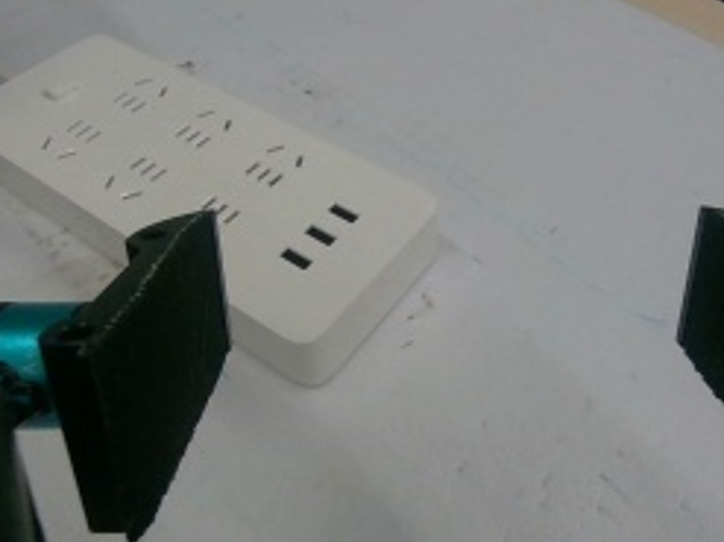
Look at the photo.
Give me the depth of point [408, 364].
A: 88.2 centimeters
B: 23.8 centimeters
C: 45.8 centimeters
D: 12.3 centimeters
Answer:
B
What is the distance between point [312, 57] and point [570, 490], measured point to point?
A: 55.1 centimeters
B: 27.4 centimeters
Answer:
B
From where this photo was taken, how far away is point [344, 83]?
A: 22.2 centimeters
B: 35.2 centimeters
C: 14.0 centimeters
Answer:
B
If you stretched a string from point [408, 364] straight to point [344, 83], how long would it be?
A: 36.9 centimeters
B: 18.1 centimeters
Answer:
B
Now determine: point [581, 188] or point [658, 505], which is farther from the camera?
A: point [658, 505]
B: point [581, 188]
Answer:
B
